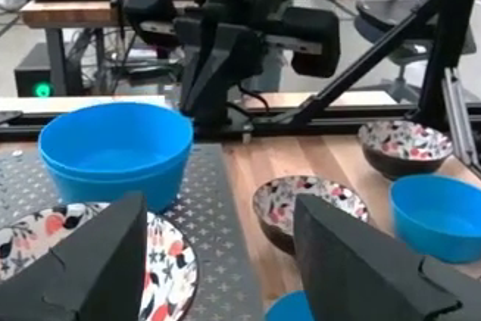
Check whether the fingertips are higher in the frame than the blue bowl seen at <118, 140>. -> no
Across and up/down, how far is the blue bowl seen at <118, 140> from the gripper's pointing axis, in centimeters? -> 7.2 centimeters left; 9.6 centimeters down
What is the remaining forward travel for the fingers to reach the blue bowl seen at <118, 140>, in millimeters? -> about 306 millimeters
